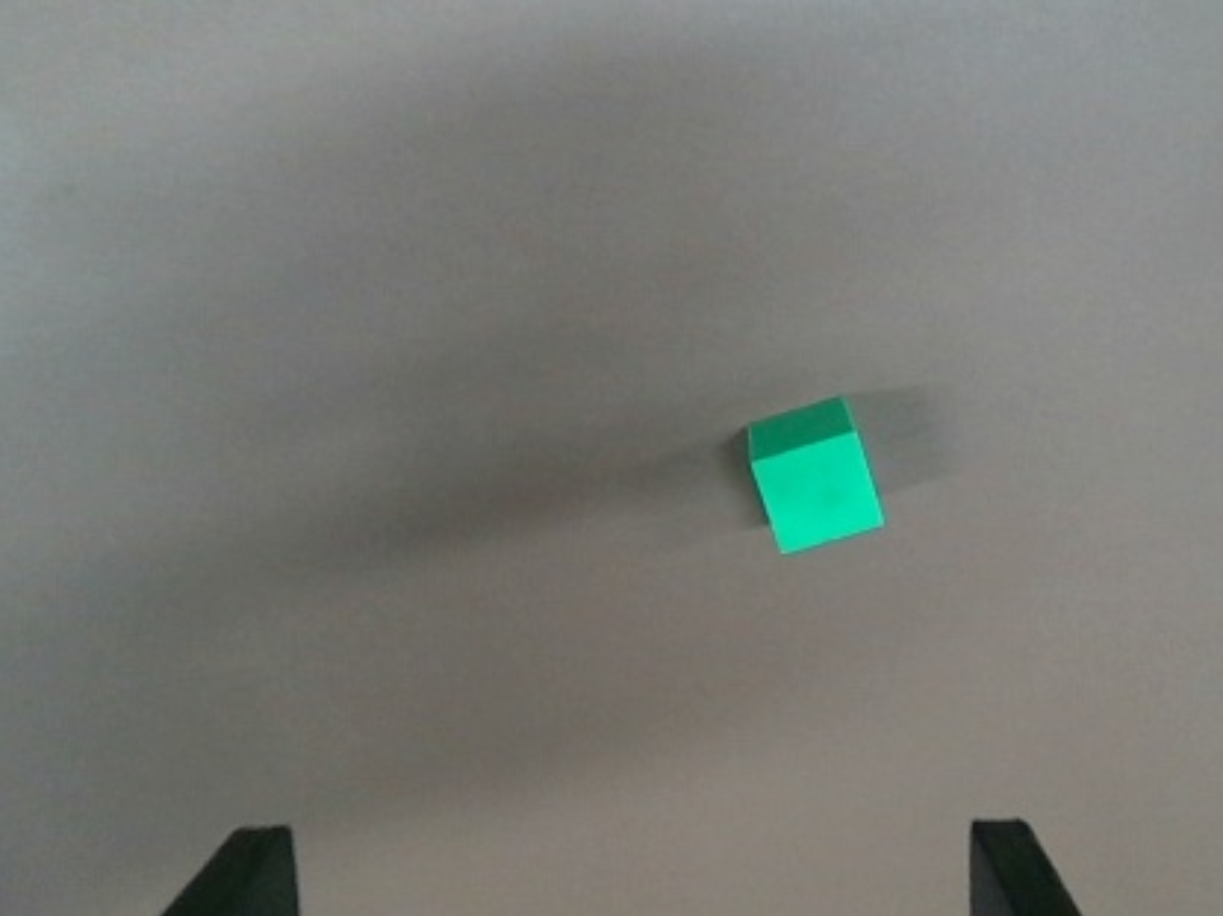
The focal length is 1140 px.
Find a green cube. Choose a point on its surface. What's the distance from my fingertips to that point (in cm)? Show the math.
Where the fingertips would meet: at (636, 840), depth ≈ 16.4 cm
Green cube: at (806, 452), depth ≈ 37.0 cm
Ahead = object depth - fingertip depth = 37.0 - 16.4 = 20.6 cm
Right of the fingertips ≈ 4.1 cm
Down from the fingertips ≈ -5.1 cm
Distance = √(ahead² + right² + down²) = √(20.6² + 4.1² + (-5.1)²) = 21.6 cm
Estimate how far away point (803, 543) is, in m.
0.377
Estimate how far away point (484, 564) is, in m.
0.419
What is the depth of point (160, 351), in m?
0.390
